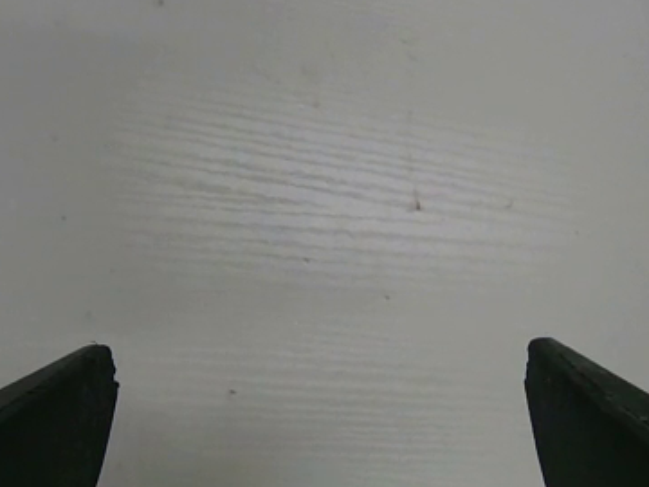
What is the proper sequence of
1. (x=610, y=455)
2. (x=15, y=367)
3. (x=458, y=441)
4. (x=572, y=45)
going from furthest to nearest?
(x=572, y=45)
(x=458, y=441)
(x=15, y=367)
(x=610, y=455)

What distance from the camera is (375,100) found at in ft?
0.915

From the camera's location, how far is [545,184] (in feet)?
0.938

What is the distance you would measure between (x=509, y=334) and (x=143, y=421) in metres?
0.142

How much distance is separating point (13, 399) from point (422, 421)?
18.5 cm

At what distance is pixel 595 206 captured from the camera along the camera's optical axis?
0.288 meters

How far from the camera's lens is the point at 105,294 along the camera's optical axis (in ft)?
0.841

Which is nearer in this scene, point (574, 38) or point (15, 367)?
point (15, 367)

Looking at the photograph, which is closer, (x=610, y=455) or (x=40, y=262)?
(x=610, y=455)

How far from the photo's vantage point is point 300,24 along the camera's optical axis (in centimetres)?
27.7

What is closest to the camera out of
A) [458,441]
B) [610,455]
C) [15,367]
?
[610,455]

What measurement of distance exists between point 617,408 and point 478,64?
211 millimetres

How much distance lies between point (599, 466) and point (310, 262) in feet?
0.569

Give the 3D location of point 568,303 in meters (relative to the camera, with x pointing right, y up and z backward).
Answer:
(0.098, -0.024, -0.282)

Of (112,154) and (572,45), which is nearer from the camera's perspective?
(112,154)

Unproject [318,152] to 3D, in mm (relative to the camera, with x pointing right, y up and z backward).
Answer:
(-2, 35, -273)

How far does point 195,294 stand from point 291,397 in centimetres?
5.2

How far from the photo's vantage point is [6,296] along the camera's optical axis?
25.1 cm

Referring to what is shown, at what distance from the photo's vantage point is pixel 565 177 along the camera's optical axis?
0.944ft

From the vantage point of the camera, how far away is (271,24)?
10.86 inches

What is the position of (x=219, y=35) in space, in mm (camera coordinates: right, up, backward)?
(-40, 78, -272)

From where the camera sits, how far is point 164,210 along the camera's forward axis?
0.861 feet

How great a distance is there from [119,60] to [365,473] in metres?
0.178
